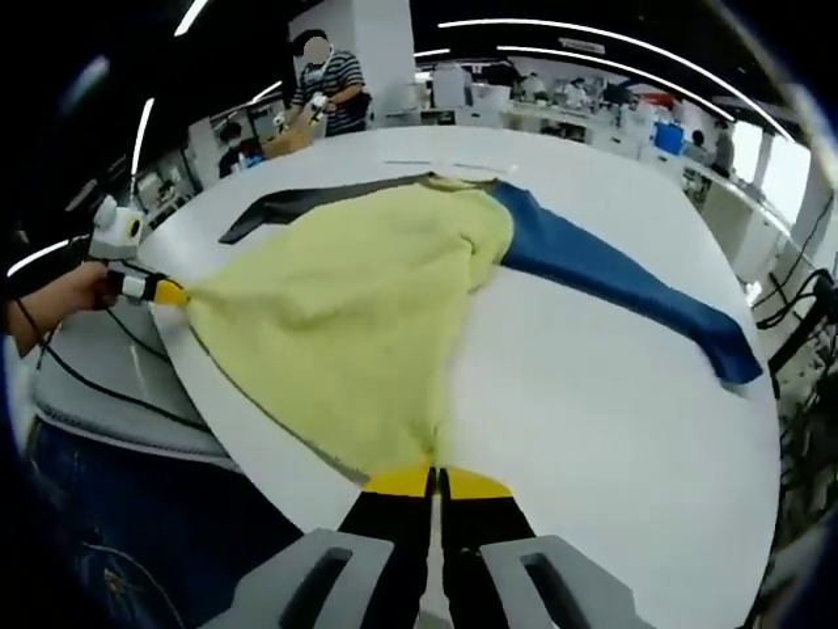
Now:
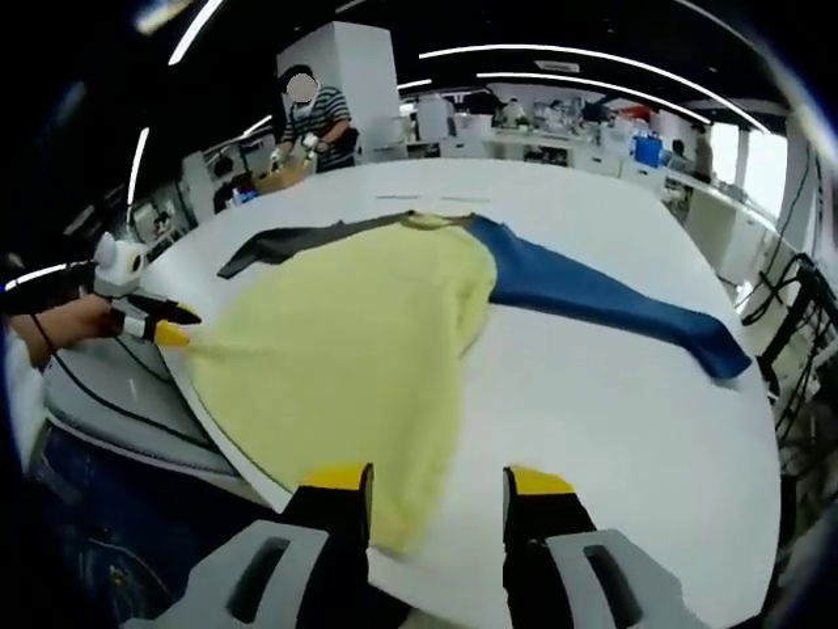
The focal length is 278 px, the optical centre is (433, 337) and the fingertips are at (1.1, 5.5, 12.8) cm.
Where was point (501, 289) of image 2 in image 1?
[518, 255]
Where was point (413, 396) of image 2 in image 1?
[418, 352]
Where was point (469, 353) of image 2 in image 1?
[476, 314]
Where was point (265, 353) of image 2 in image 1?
[270, 308]
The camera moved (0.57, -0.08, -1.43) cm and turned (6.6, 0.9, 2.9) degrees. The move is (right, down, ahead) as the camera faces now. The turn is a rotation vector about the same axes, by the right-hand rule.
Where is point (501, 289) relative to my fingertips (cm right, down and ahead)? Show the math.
In image 1: (518, 255)
Lens distortion: small
Corrected for the turn = (518, 255) rotated by (-6.6, -0.9, -2.9) degrees = (508, 285)
Shift in x = 508 - 501 = 7 px, too small to triangulate
Estimated depth: about 26.6 cm
Right of the camera: about 6.7 cm
Down from the camera: about -4.8 cm
Offset = (right, down, depth) - fingertips = (6.7, -4.8, 26.6) - (1.1, 5.5, 12.8) = (5.6, -10.3, 13.8) cm
Is that point where the fingertips would close? no
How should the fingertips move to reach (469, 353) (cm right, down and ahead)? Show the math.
In image 1: (476, 314)
Lens distortion: small
Corrected for the turn = (476, 314) rotated by (-6.6, -0.9, -2.9) degrees = (471, 344)
Shift in y = 344 - 353 = -9 px, too small to triangulate
Estimated depth: about 21.6 cm
Right of the camera = (x - centre x) * depth / focal length = (469 - 433) * 21.6 / 278 = 2.8 cm
Down from the camera = (y - centre y) * depth / focal length = (353 - 337) * 21.6 / 278 = 1.2 cm
Offset = (right, down, depth) - fingertips = (2.8, 1.2, 21.6) - (1.1, 5.5, 12.8) = (1.7, -4.3, 8.8) cm
Is that point where the fingertips would close? no
